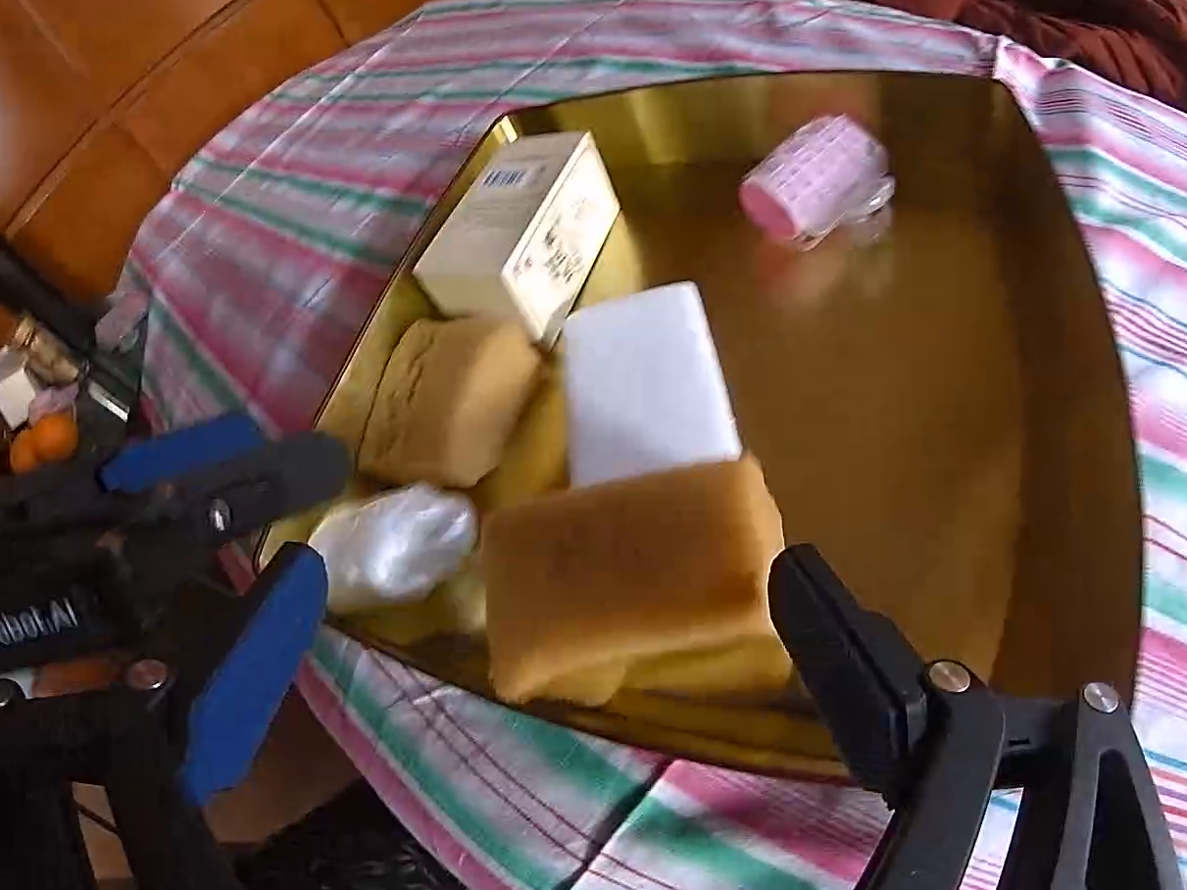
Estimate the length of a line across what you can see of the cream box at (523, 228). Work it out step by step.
True size ≈ 7.1 cm
Edge pixels: (463, 195), (592, 267)
Size in pixels = √((592 - 463)² + (267 - 195)²) = 148 px
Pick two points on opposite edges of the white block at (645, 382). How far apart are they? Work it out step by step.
True size ≈ 5.7 cm
Edge pixels: (566, 397), (720, 368)
Size in pixels = √((720 - 566)² + (397 - 368)²) = 157 px
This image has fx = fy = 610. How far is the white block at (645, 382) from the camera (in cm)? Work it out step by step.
Distance = focal length · true size / size in pixels = 610 · 5.7 / 157 = 22.1 cm
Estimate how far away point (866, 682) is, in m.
0.07
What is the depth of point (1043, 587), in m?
0.14
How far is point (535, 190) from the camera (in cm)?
25.9
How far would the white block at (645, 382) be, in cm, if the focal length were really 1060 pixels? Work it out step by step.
Distance = focal length · true size / size in pixels = 1060 · 5.7 / 157 = 38.5 cm
